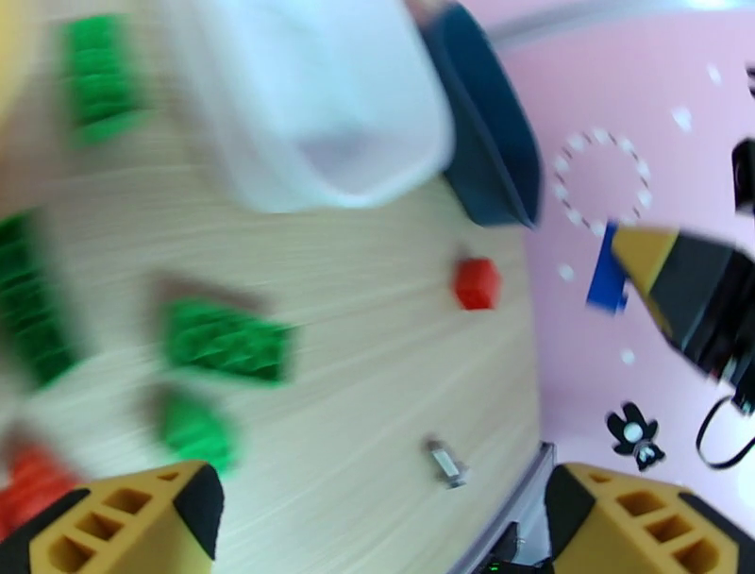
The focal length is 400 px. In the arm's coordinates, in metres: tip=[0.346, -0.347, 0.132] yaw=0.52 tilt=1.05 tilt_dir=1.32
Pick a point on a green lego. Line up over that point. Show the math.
Green lego: at (210, 337)
Spot straight below the gripper: (213, 437)
Offset right in the image ≈ 0.002 m
Offset up in the image ≈ 0.043 m
Image right, in the arm's axes = (cos(yaw), sin(yaw)) = (cos(0.52), sin(0.52)) = (0.868, 0.497)
Image up, in the arm's axes = (-sin(yaw), cos(yaw)) = (-0.497, 0.868)
Move = offset right × image right + offset up × image up = 0.002 × (0.868, 0.497) + 0.043 × (-0.497, 0.868) = (-0.020, 0.038) m
Goal = tip + move = (0.346, -0.347) + (-0.020, 0.038) = (0.326, -0.309) m
Length of the move = √((-0.020)² + 0.038²) = 0.043 m
Lined up before the move (within 0.02 m)? 0.043 ≥ 0.02, so no
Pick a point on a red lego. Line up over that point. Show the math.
Red lego: at (478, 281)
Spot straight below the gripper: (213, 437)
Offset right in the image ≈ 0.244 m
Offset up in the image ≈ 0.109 m
Image right, in the arm's axes = (cos(yaw), sin(yaw)) = (cos(0.52), sin(0.52)) = (0.868, 0.497)
Image up, in the arm's axes = (-sin(yaw), cos(yaw)) = (-0.497, 0.868)
Move = offset right × image right + offset up × image up = 0.244 × (0.868, 0.497) + 0.109 × (-0.497, 0.868) = (0.158, 0.216) m
Goal = tip + move = (0.346, -0.347) + (0.158, 0.216) = (0.504, -0.131) m
Length of the move = √(0.158² + 0.216²) = 0.268 m
Lined up before the move (within 0.02 m)? 0.268 ≥ 0.02, so no
